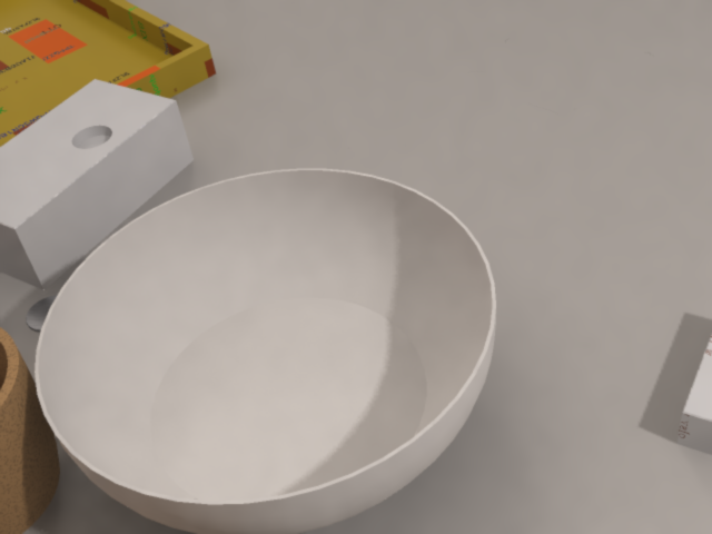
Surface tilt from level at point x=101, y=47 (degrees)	0
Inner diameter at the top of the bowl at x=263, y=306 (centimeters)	17.0
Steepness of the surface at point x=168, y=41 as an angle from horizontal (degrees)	90
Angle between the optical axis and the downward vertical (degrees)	48
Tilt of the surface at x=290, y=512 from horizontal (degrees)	85
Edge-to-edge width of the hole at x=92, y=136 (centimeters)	2.1
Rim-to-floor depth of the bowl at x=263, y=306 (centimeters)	5.1
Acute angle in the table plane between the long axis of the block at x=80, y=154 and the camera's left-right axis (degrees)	58
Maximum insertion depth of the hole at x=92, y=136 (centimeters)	0.6
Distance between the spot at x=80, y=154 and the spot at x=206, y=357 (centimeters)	14.4
